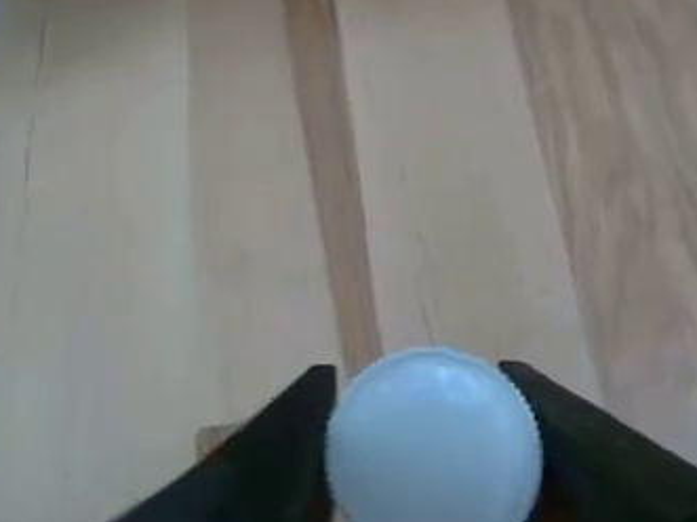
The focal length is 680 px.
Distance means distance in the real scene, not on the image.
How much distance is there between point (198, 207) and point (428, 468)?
112 millimetres

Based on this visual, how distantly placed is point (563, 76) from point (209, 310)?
0.10 metres

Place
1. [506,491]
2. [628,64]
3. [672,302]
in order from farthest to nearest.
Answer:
[628,64]
[672,302]
[506,491]

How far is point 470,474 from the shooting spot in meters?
0.08

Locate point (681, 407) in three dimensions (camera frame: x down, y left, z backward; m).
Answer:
(0.029, -0.066, -0.135)

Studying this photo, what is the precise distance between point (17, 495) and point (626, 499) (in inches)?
5.50

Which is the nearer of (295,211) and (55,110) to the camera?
(295,211)

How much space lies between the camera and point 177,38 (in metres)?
0.19

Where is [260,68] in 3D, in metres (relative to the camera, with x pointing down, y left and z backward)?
(-0.052, 0.024, -0.185)

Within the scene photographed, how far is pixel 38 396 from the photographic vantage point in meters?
0.16

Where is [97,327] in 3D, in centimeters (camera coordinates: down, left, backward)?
(1.6, 6.1, -16.5)

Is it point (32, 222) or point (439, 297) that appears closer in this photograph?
point (439, 297)

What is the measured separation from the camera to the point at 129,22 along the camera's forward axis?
7.87 inches

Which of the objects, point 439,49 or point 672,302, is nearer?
point 672,302

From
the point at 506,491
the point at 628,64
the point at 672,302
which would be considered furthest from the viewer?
the point at 628,64

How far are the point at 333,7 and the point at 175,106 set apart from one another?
2.00 inches

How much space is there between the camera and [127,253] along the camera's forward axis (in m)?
0.17

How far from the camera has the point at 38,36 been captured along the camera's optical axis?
205 millimetres

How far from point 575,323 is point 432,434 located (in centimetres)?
7.7

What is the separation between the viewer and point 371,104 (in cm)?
17.4

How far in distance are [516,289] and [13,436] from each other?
121mm

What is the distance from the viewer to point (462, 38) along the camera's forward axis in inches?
6.93

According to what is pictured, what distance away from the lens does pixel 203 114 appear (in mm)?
183
